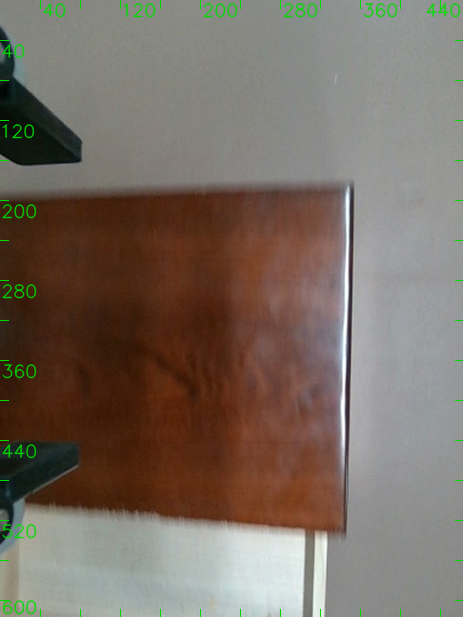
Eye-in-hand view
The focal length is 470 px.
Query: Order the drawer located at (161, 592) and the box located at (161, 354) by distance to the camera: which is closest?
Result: the box
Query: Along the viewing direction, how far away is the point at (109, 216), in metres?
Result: 0.384 m
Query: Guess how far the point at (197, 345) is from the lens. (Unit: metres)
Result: 0.361 m
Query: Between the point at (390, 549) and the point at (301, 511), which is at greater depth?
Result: the point at (390, 549)
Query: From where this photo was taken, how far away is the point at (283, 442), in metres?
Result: 0.343 m
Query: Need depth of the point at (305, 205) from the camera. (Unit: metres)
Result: 0.354 m
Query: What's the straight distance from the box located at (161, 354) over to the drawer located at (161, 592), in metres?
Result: 0.255 m
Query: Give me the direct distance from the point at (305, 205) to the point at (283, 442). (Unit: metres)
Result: 0.176 m
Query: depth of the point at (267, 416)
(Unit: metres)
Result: 0.346 m
